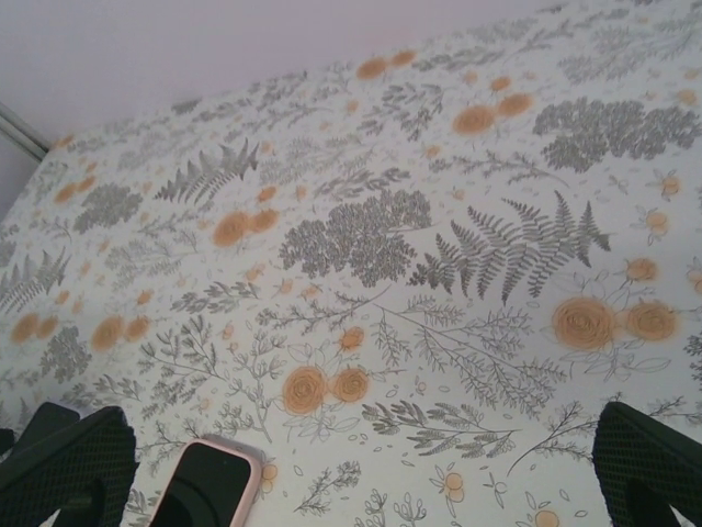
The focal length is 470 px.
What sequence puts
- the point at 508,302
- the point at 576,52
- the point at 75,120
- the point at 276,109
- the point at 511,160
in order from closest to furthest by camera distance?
the point at 508,302 → the point at 511,160 → the point at 576,52 → the point at 276,109 → the point at 75,120

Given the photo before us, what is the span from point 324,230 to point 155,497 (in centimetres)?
27.2

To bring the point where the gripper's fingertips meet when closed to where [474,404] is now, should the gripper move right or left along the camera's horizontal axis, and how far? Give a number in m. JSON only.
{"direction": "right", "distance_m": 0.081}

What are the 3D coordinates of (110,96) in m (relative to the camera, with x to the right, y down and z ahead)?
(-0.378, -0.263, 0.744)

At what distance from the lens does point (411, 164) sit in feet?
1.538

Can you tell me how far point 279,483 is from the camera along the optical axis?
34.4 cm

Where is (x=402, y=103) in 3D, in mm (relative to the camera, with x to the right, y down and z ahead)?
(57, -178, 526)

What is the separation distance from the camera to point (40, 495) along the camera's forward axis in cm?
7.0

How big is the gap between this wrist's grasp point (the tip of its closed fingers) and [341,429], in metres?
0.268

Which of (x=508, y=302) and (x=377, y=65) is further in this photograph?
(x=377, y=65)

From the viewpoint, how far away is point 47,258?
63.5 centimetres

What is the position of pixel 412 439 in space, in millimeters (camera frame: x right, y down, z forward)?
(43, 122, 324)

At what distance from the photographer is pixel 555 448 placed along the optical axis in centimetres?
28.7

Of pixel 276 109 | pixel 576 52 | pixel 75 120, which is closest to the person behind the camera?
pixel 576 52

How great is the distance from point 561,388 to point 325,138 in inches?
14.49

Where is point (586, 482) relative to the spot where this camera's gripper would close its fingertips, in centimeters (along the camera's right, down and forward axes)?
(13.5, 9.4, 17.7)

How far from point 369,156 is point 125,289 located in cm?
31.1

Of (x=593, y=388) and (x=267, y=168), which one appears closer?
(x=593, y=388)

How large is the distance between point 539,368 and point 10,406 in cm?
53.1

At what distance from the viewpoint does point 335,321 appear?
0.402 m

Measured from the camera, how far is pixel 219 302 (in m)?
0.467

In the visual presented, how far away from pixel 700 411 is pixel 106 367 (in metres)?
0.498

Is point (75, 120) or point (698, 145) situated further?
point (75, 120)

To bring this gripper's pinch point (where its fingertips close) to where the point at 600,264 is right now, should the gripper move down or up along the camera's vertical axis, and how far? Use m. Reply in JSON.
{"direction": "up", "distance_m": 0.034}

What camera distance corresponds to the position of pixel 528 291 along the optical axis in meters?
0.349

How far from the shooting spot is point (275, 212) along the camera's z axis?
19.97 inches

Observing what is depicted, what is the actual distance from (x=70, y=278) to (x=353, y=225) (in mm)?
381
